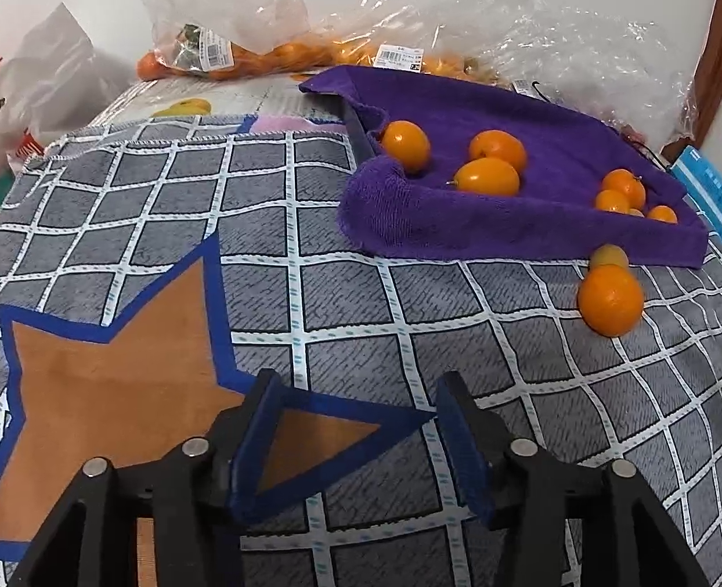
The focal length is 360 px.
Estimate the true distance between the surface at (465,518) and the surface at (583,202). (Unit: inches) Just the number.

9.9

Between the surface at (386,546) and the surface at (115,440), what's the distance? (Unit: inches) Just the number.

3.8

Pick the farther one: the surface at (563,215) or the surface at (173,33).

surface at (173,33)

Find the depth of the surface at (115,440). (Unit: inches) Just the number.

3.8

The surface at (386,546) — depth? (Unit: inches) Just the number.

3.5

Depth to the surface at (91,284), please. (Unit: inches) Just the number.

5.3

The surface at (465,518) — depth? (Unit: inches) Just the number.

3.8

How distant is the surface at (173,33) from the surface at (91,284)? (Unit: inches) Just the number.

11.7

